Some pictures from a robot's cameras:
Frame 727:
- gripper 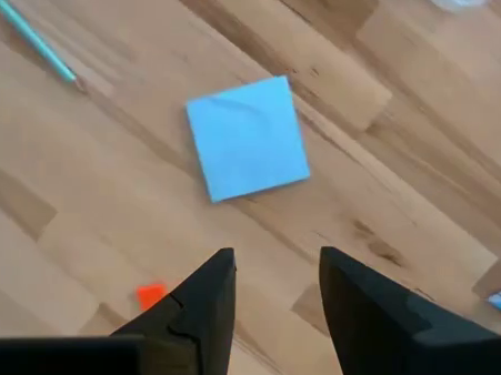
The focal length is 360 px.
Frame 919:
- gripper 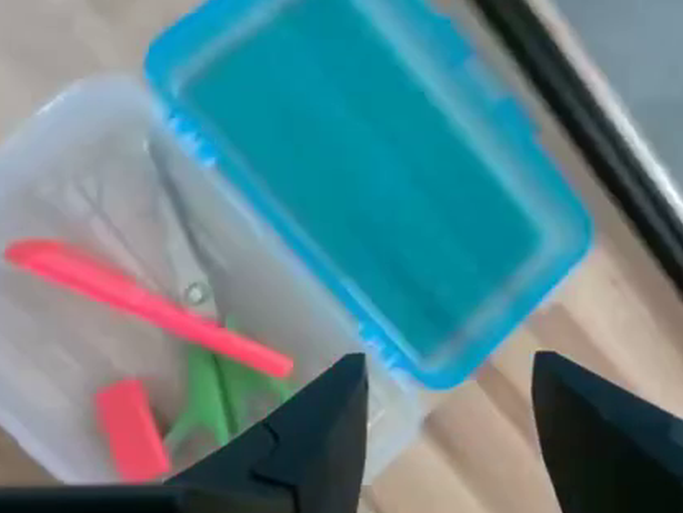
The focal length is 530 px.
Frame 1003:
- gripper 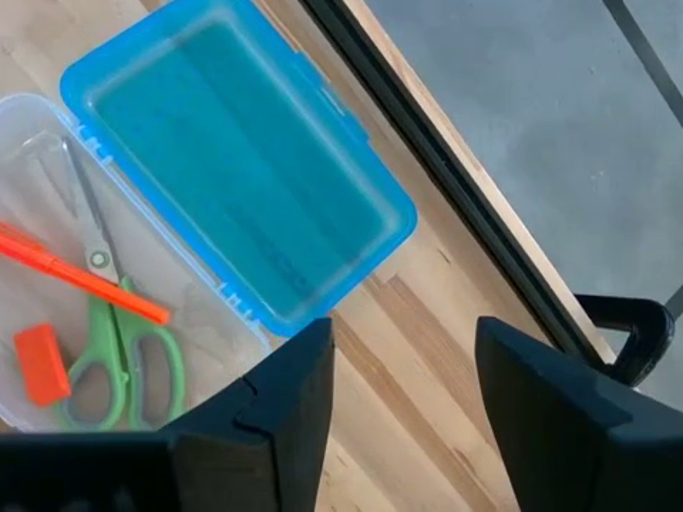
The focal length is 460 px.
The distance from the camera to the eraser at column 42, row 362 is 281 mm.
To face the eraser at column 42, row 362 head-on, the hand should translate 211 mm left and 103 mm down.
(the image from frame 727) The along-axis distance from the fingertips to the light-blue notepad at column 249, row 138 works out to 169 mm.
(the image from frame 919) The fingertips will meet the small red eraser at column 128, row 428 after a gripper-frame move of 142 mm left, 97 mm down and 114 mm forward.
